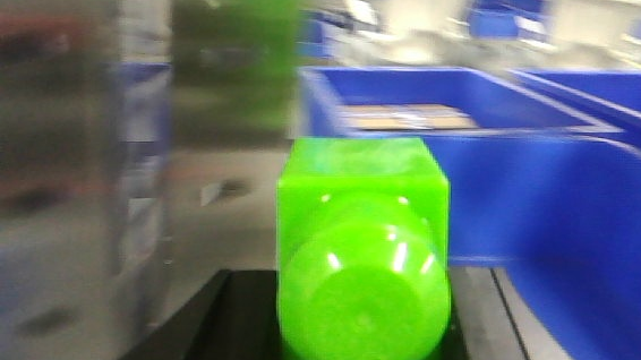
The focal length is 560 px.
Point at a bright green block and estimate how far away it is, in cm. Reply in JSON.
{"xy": [364, 307], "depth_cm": 8.5}
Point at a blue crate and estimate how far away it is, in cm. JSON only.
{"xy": [607, 239], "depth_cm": 59.2}
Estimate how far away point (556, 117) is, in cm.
84.3
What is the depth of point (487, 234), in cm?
64.2
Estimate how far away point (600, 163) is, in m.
0.675
